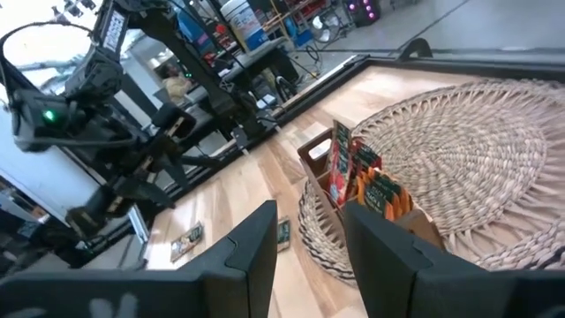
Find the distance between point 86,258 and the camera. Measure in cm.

Roughly 78.3cm from the viewpoint.

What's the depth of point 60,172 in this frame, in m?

Looks like 3.575m.

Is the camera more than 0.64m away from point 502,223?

no

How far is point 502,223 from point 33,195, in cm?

approx 453.5cm

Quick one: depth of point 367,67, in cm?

It's roughly 77.8cm from the lens.

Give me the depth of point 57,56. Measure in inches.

That's 160.8in.

